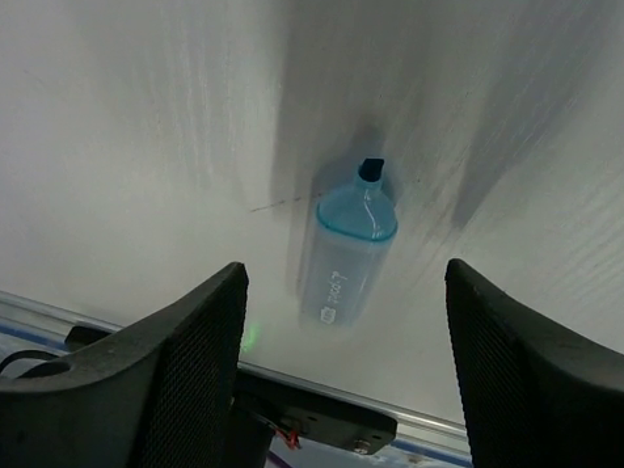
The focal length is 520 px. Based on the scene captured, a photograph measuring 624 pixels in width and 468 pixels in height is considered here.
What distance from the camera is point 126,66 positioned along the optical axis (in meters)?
0.129

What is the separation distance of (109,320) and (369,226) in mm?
206

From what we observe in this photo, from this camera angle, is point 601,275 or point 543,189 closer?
point 543,189

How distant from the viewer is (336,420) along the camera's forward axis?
30.7 centimetres

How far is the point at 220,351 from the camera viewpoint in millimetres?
122

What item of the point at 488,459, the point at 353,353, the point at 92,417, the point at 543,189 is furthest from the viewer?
the point at 353,353

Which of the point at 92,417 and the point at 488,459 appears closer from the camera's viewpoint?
the point at 92,417

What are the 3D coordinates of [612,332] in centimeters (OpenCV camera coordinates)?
(10.5, 3.5, 17.3)

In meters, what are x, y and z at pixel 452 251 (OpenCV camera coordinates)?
(0.044, 0.005, 0.158)

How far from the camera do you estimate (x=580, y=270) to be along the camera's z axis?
149mm

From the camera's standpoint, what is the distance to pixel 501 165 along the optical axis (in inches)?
4.85

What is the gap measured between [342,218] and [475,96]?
48mm

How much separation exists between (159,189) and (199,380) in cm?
8.4

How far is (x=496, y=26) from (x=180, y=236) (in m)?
0.138

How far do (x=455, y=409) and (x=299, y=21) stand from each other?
23.7cm

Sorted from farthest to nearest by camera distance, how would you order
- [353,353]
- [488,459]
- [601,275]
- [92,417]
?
1. [353,353]
2. [601,275]
3. [488,459]
4. [92,417]

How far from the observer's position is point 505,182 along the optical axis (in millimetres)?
128

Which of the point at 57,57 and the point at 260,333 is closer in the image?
the point at 57,57

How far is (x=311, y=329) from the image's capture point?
236 millimetres

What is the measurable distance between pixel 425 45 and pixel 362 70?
0.015m

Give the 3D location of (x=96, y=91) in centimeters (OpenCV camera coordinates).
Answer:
(-5.8, -3.9, 14.0)

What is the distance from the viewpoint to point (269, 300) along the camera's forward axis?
0.223m

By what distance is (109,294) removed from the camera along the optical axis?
0.263m
